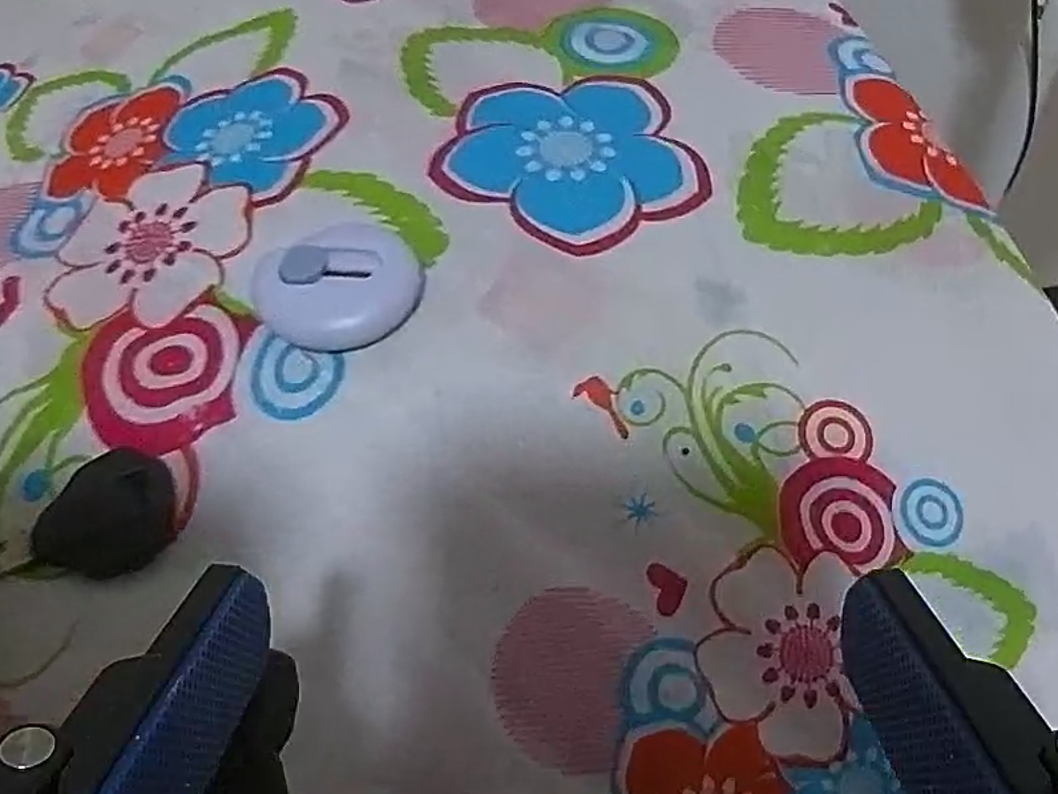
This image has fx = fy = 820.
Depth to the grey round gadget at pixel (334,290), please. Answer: About 19.8 centimeters from the camera.
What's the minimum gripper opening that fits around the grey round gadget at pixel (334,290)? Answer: Approximately 4.2 centimeters.
